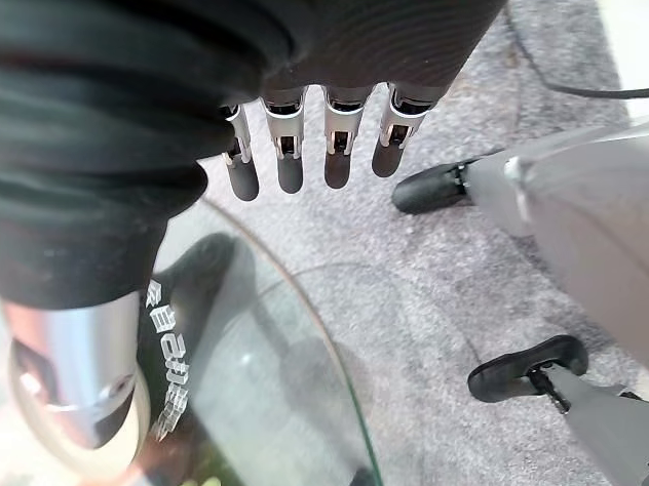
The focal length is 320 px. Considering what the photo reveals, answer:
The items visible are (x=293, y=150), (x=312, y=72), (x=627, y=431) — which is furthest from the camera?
(x=627, y=431)

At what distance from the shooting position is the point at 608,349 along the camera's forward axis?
1.866ft

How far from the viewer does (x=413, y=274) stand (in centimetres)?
63.2

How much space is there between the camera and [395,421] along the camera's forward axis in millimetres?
685

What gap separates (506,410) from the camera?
2.044 feet

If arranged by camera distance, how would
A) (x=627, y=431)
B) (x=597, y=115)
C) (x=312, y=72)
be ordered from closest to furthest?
(x=312, y=72) < (x=627, y=431) < (x=597, y=115)

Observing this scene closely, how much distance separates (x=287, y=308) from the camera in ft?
0.89

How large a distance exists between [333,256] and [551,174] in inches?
19.03

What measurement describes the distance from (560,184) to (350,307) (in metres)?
0.52

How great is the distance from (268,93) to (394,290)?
0.58 m

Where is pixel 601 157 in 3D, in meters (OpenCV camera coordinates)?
(0.132, -0.041, 0.164)

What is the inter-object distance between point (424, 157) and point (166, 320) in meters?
0.50

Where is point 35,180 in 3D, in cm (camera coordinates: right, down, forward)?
(-3.4, -0.7, 3.7)

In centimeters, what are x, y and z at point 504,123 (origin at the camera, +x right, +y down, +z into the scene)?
(29.6, -19.6, 56.5)

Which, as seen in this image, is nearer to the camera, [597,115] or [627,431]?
[627,431]

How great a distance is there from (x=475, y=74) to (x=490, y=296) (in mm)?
382

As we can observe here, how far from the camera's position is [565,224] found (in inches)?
7.72

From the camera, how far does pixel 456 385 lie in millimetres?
640

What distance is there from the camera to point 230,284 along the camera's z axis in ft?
0.92

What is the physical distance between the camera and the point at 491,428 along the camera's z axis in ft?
2.08

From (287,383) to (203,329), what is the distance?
0.09 metres

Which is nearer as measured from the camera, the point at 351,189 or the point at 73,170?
the point at 73,170

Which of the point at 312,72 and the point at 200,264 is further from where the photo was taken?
the point at 200,264
